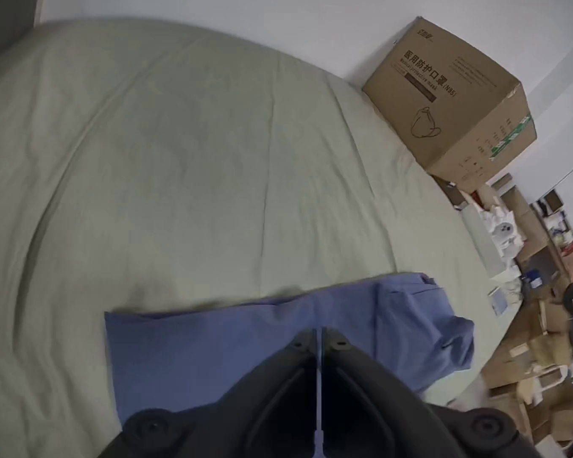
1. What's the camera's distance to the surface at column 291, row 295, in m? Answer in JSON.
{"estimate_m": 0.252}
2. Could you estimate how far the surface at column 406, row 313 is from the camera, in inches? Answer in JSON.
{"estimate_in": 10.6}
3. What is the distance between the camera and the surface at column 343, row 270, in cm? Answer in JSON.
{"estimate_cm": 30.4}
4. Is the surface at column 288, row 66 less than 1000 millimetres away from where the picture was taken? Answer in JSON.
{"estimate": true}
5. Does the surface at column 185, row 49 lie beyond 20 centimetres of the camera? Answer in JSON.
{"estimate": true}
